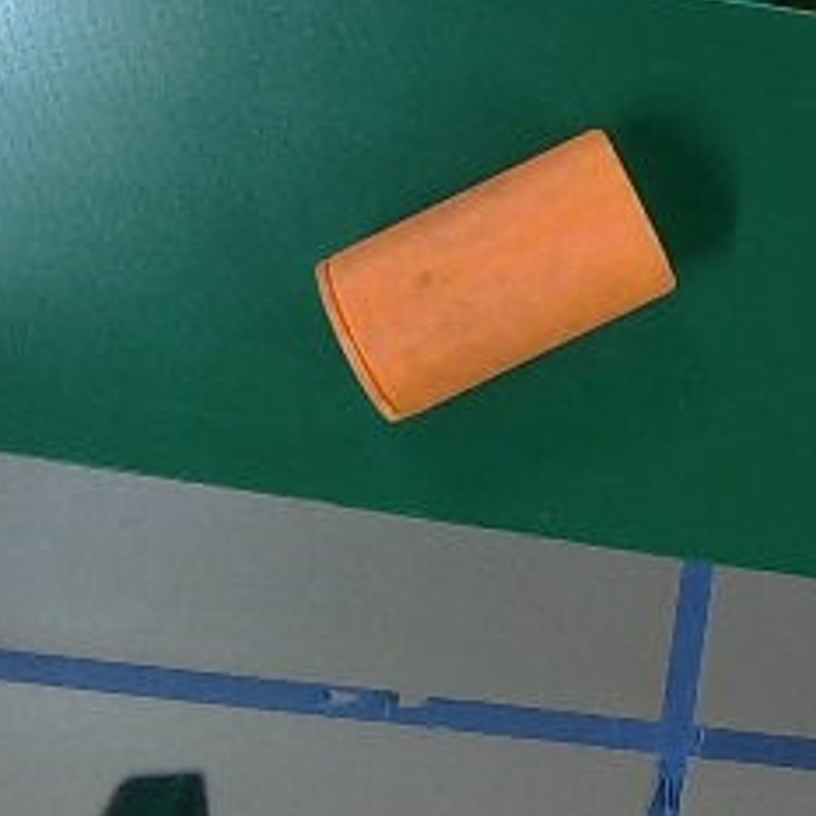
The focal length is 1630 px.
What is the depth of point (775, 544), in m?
0.435
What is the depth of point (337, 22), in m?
0.427
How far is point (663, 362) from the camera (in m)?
0.433
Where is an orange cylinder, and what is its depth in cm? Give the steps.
Location: (534, 257)
Endpoints: (343, 348), (640, 206)
Span in the image = √((640 − 343)² + (348 − 206)²) = 329 px
True span ≈ 8.0 cm
Depth = focal length × true span / span in the image = 1630 × 8.0 / 329 = 39.6 cm
